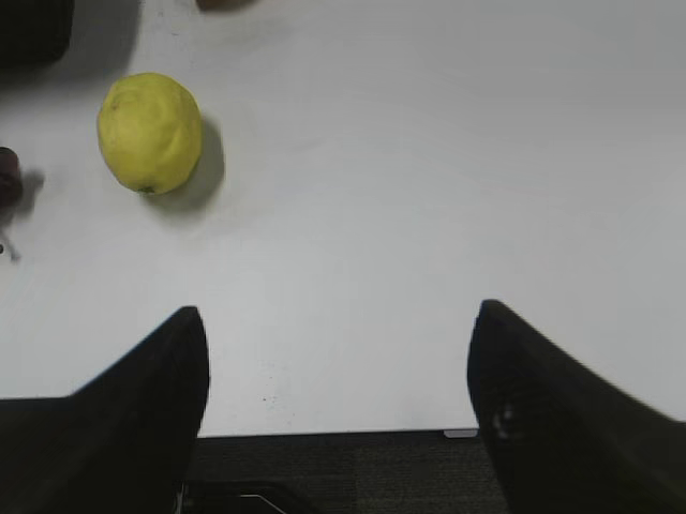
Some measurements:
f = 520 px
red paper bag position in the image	Not in frame
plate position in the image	No plate in view
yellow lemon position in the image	(151,131)
